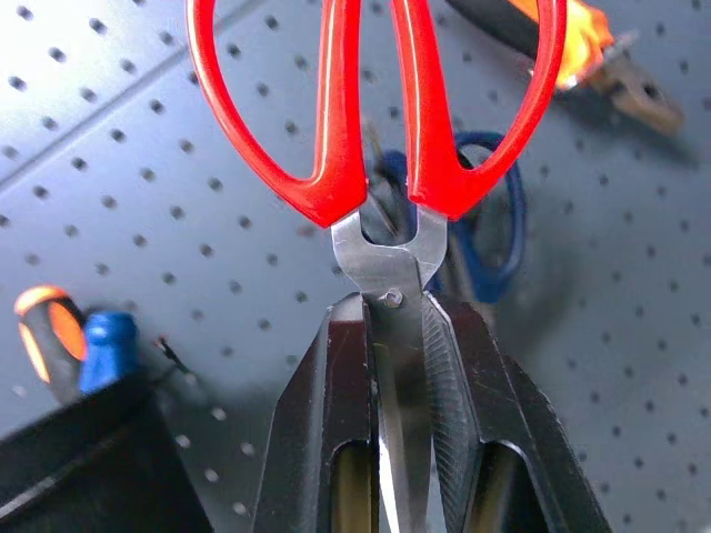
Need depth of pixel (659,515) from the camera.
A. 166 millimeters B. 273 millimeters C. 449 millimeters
B. 273 millimeters
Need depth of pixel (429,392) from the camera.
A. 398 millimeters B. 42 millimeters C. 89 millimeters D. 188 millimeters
C. 89 millimeters
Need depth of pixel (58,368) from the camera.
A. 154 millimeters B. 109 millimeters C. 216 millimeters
C. 216 millimeters
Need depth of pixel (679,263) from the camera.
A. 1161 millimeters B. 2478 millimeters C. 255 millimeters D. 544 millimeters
C. 255 millimeters
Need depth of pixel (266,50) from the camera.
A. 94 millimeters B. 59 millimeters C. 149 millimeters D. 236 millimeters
D. 236 millimeters
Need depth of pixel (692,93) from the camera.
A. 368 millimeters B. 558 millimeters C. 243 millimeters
C. 243 millimeters
